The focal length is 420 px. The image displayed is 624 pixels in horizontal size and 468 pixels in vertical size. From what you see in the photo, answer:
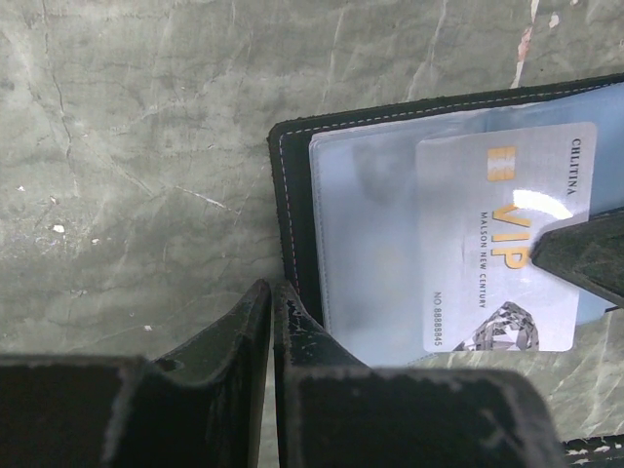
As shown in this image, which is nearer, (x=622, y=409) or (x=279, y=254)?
(x=279, y=254)

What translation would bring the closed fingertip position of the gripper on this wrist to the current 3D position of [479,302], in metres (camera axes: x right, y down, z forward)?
(0.077, 0.008, 0.014)

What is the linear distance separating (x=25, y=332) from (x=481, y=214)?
160 millimetres

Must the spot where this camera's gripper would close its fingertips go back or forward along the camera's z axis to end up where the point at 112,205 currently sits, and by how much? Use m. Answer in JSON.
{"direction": "back", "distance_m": 0.021}

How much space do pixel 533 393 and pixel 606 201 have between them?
16.0 centimetres

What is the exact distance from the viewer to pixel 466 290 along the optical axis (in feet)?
0.524

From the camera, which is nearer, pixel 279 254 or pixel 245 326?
pixel 245 326

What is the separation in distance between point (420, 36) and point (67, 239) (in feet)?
0.421

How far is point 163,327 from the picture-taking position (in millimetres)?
146

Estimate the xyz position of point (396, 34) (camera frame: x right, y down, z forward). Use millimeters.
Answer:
(26, -62, 133)

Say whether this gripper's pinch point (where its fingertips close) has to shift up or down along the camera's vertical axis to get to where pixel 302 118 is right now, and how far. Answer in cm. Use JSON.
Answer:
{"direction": "up", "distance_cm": 5.5}

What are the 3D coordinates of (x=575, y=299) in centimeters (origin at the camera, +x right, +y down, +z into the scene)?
(10.0, 2.5, 16.5)

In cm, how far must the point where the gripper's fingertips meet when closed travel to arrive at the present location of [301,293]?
1.1

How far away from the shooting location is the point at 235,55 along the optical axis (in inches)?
4.82

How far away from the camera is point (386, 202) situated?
143 mm

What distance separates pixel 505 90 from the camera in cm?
14.9

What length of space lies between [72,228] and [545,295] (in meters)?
0.169

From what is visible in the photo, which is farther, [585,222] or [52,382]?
[585,222]

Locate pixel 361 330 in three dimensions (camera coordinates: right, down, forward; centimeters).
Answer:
(1.8, 3.5, 15.6)

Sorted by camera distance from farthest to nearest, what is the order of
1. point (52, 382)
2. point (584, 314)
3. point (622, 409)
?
1. point (622, 409)
2. point (584, 314)
3. point (52, 382)

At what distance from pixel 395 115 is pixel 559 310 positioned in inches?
3.93

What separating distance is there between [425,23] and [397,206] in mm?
58

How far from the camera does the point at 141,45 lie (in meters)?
0.115

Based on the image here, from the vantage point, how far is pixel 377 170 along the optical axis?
0.139 metres

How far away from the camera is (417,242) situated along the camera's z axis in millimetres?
149

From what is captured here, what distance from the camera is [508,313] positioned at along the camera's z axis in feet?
0.541

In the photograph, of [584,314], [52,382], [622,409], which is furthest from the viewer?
[622,409]
